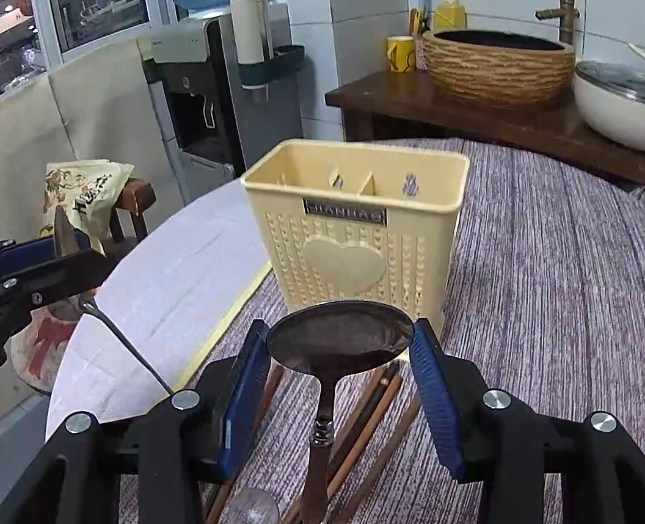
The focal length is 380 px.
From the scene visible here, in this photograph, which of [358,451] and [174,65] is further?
[174,65]

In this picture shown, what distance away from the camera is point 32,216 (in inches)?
33.92

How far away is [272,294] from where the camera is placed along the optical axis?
37.9 cm

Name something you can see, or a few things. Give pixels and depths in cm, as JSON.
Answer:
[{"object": "counter", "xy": [584, 295], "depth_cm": 31.1}, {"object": "holder", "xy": [358, 228], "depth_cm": 22.6}]

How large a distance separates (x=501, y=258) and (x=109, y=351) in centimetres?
42.5

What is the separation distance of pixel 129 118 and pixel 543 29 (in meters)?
1.282

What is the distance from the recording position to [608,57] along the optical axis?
0.705 m

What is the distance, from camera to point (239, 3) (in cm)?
70.7

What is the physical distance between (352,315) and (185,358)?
0.856 ft

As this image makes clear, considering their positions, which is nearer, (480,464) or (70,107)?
(480,464)

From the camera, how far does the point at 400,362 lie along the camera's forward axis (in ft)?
0.980

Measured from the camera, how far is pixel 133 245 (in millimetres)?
673

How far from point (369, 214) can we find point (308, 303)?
0.119m

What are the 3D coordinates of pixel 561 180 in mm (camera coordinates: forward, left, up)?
(468, -354, 115)

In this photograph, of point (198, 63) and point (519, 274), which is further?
point (198, 63)

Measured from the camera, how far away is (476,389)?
0.085 metres

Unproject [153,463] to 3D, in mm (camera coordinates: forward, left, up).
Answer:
(60, 33, -40)

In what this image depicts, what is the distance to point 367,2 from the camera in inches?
34.93
